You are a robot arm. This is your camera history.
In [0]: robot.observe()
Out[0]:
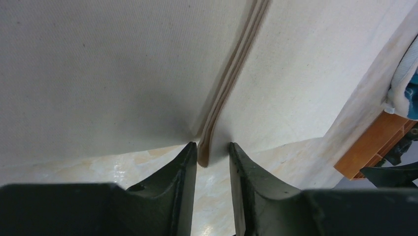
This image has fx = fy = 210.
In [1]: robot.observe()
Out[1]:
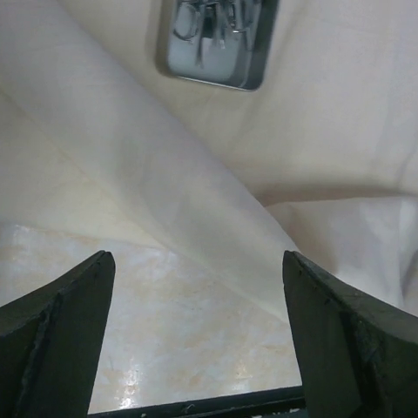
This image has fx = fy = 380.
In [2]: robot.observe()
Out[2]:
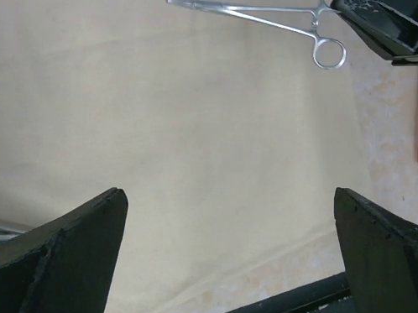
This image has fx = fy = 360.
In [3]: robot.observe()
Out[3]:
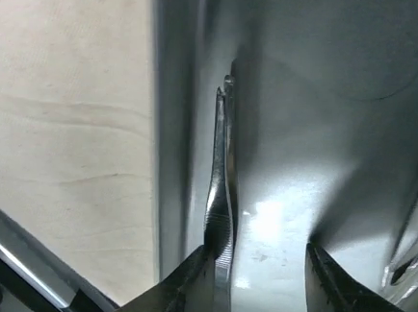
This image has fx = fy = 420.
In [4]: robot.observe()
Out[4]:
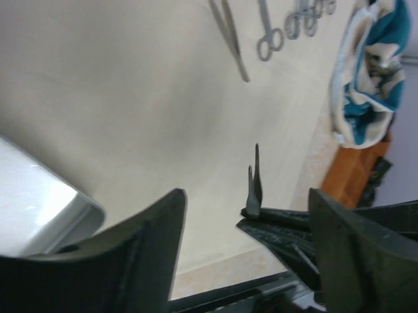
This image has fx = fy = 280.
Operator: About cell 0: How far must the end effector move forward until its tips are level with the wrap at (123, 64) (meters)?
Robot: Around 0.01 m to go.
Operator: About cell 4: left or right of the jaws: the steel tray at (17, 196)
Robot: My answer: left.
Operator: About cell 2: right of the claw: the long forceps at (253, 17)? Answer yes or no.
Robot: Yes
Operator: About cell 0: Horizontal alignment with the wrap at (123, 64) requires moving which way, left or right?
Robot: That's left.
